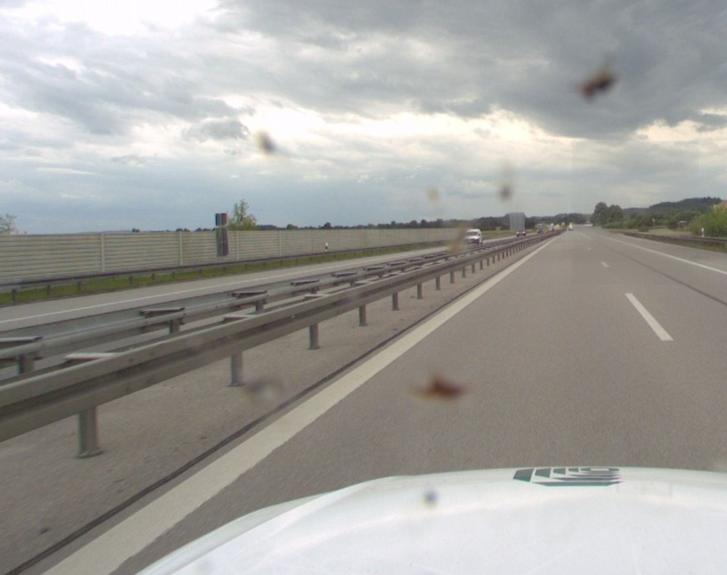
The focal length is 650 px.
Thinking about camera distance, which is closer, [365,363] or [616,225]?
[365,363]

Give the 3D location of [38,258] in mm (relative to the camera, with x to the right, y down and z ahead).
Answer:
(-11048, -1214, 28022)

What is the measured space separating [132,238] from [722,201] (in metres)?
37.2

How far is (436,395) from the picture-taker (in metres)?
6.06

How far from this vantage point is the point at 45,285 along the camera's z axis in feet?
84.3

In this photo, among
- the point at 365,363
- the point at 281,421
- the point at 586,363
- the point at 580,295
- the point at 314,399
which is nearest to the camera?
the point at 281,421

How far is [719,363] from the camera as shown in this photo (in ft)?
20.4

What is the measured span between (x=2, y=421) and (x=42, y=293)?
2398 cm

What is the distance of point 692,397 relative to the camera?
517 centimetres

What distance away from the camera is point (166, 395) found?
703 centimetres

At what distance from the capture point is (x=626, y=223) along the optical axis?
25309 mm

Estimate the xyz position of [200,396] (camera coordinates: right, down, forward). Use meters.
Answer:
(-1.40, 0.98, 6.94)

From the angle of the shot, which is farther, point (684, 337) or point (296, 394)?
point (684, 337)

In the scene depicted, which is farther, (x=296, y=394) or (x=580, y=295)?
(x=580, y=295)

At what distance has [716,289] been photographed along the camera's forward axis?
521 inches

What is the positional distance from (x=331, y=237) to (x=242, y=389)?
45.7 meters

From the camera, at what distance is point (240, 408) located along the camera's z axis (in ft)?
20.5

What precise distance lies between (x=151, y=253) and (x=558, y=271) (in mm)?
20172

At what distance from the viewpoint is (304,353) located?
28.6 ft

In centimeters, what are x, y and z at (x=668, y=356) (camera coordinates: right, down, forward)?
(343, 83, 685)

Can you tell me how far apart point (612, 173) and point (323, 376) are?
2159cm

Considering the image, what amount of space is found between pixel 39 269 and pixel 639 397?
26.4 meters

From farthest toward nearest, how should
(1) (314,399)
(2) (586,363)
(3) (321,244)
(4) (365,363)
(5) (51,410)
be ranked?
(3) (321,244)
(4) (365,363)
(2) (586,363)
(1) (314,399)
(5) (51,410)
